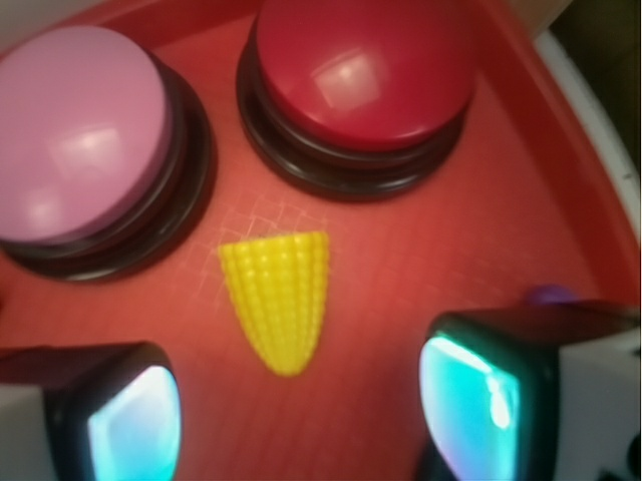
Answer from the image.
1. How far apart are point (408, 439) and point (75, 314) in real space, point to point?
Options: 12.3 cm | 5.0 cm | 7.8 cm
12.3 cm
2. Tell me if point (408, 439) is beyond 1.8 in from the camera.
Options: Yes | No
Yes
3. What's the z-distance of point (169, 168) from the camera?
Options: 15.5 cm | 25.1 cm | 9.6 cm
9.6 cm
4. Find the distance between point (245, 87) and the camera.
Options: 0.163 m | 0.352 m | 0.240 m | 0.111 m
0.111 m
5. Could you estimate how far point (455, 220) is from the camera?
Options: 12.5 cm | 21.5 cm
12.5 cm
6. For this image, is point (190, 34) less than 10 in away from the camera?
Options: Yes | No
Yes
